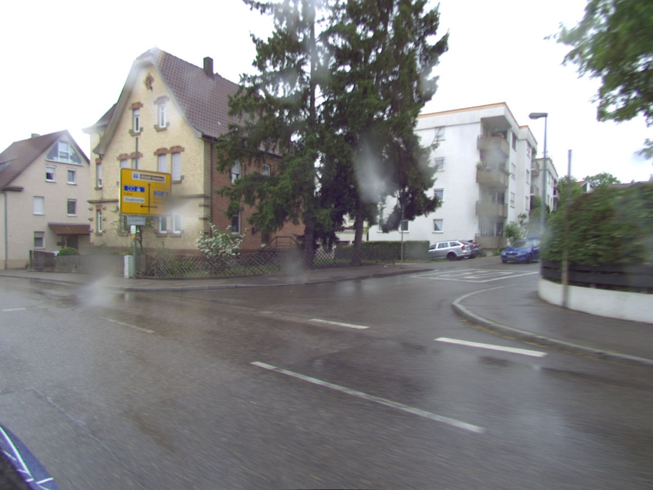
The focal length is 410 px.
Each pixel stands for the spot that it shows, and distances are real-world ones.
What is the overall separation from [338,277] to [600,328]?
36.1 feet

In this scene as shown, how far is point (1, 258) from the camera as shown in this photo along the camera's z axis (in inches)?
1397

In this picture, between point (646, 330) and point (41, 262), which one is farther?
point (41, 262)

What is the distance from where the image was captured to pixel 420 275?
60.2 feet

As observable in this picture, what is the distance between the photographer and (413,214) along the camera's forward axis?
21.5 m

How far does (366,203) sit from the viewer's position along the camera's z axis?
17.7m

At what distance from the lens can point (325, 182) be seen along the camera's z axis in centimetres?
1783

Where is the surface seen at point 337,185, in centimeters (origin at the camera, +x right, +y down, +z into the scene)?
(49, -251, 1770)

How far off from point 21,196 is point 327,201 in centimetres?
3021

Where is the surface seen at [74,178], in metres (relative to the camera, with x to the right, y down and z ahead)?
(-24.07, -6.16, 39.43)

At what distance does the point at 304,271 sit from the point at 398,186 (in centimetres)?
776

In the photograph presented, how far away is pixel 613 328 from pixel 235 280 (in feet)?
43.5

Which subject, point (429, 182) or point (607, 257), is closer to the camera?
point (607, 257)

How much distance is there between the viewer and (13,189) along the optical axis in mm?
34779

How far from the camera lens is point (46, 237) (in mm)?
37340

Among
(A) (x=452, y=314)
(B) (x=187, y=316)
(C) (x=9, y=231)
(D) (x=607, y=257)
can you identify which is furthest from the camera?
(C) (x=9, y=231)

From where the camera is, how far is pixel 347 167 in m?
17.0

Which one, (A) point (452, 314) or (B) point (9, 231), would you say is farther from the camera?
(B) point (9, 231)

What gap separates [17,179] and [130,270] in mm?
23682

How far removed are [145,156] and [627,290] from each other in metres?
25.1

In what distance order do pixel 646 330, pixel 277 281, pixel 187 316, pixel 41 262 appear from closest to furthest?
pixel 646 330
pixel 277 281
pixel 187 316
pixel 41 262

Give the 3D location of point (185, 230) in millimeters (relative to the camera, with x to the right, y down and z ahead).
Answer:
(-8013, -777, 23292)

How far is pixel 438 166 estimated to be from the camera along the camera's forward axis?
2057 cm
